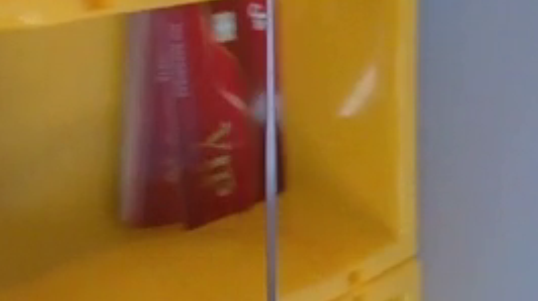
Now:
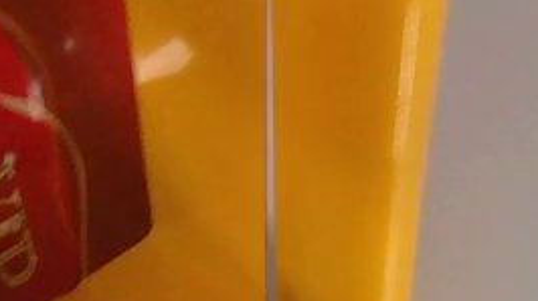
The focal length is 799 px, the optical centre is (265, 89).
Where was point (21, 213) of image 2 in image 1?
[229, 155]
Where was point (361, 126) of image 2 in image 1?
[386, 90]
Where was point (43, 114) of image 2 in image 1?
[243, 106]
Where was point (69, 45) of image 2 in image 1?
[256, 75]
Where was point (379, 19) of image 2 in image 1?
[389, 39]
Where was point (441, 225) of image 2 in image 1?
[455, 213]
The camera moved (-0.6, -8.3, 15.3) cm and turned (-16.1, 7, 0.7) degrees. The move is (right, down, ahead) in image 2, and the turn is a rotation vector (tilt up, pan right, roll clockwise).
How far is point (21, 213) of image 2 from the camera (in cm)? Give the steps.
In image 1: (229, 155)
Lens distortion: small
With the camera's turn undone = (229, 155) rotated by (16.1, -7, -0.7) degrees = (127, -72)
Disparity in y = -72 - 213 = -285 px
Pixels from centre = -72 - 89 = -161 px
Depth = (focal length * move down - pixels from centre * move ahead) / disparity = (799 * (-8.3) - (-161) * 15.3) / (-285) = (-6631.7 - (-2463.3)) / (-285) = -4168.4 / (-285) = 14.6 cm
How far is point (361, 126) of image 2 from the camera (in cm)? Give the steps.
In image 1: (386, 90)
Lens distortion: small
With the camera's turn undone = (386, 90) rotated by (16.1, -7, -0.7) degrees = (288, -140)
Disparity in y = -140 - 126 = -266 px
Pixels from centre = -140 - 89 = -229 px
Depth = (focal length * move down - pixels from centre * move ahead) / disparity = (799 * (-8.3) - (-229) * 15.3) / (-266) = (-6631.7 - (-3503.7)) / (-266) = -3128 / (-266) = 11.8 cm
